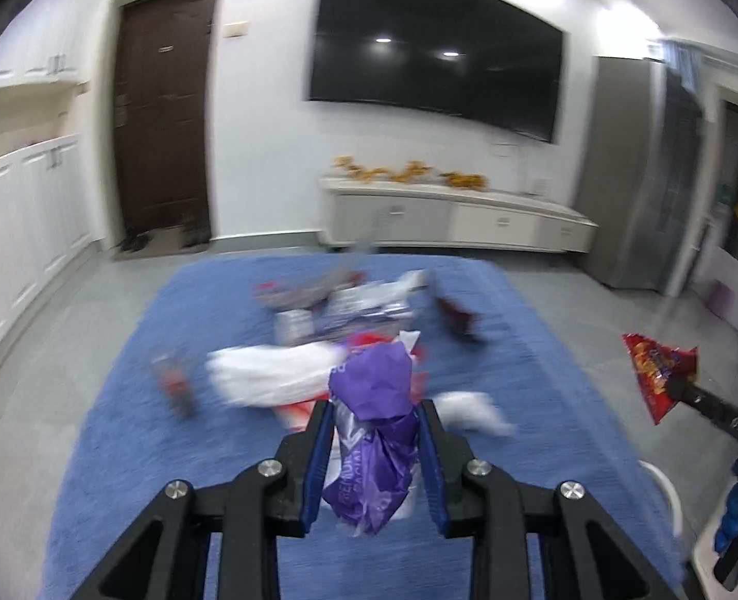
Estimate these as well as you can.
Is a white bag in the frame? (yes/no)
Yes.
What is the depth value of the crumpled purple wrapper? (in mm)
102mm.
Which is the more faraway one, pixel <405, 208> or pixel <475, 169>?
Pixel <475, 169>.
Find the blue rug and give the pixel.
<122, 442>
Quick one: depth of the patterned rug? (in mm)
No patterned rug visible.
